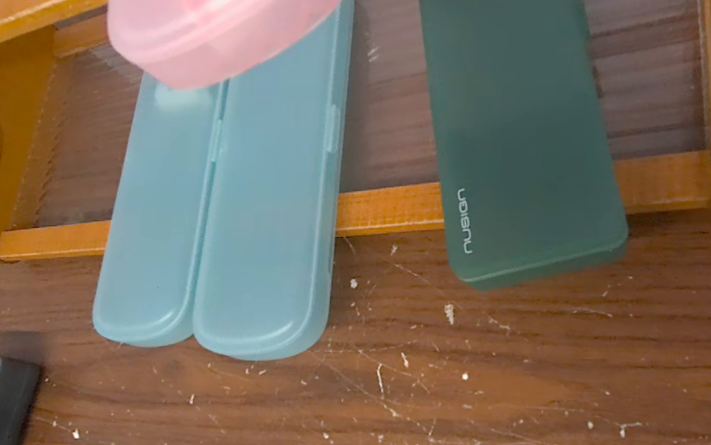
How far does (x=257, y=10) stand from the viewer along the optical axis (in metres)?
0.150

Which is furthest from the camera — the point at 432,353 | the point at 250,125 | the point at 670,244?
the point at 250,125

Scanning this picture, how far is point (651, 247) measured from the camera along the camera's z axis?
246 millimetres

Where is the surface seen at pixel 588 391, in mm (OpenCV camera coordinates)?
(98, 67, 240)

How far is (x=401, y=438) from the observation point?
271mm

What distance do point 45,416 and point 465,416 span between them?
0.305 metres

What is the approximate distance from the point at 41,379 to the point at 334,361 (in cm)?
24.7

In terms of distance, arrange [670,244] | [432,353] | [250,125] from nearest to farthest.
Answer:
[670,244], [432,353], [250,125]

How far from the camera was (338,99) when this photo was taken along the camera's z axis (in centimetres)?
32.3

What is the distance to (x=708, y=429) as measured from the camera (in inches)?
8.50

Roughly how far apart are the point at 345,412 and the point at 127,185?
0.640ft

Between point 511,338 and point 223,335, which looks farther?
point 223,335

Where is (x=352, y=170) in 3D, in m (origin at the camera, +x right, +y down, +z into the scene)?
(-0.001, -0.027, 0.329)

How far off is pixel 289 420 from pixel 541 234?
164 millimetres

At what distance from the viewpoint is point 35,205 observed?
471mm

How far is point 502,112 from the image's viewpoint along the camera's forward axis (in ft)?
0.821

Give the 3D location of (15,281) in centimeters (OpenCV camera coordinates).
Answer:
(-27.7, 4.6, 47.1)

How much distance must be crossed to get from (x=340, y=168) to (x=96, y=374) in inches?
8.51

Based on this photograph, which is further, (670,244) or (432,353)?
(432,353)

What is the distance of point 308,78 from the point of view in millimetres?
325

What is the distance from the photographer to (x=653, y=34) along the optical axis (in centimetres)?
26.8

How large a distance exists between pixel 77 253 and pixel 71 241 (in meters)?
0.010
